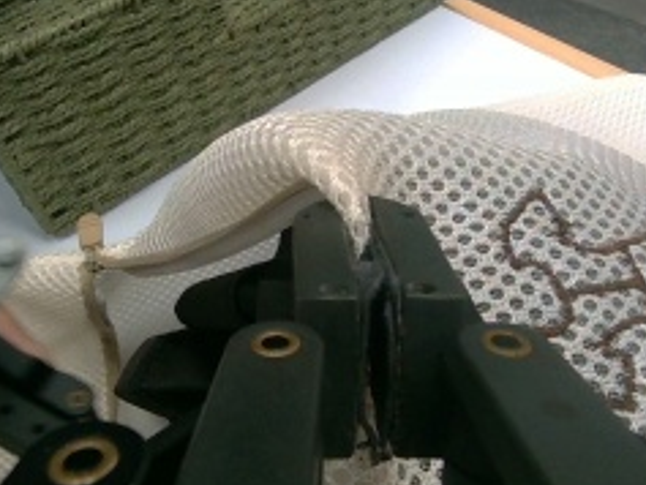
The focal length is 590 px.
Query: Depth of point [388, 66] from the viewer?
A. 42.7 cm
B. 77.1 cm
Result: A.
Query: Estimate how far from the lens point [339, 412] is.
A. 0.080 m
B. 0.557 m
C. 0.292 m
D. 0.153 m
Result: A.
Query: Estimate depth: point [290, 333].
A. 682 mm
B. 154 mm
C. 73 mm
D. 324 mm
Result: C.
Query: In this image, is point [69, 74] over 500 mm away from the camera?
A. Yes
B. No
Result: B.
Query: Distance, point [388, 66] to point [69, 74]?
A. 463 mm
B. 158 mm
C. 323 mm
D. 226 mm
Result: D.
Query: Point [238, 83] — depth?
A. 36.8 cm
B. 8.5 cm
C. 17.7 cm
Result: A.
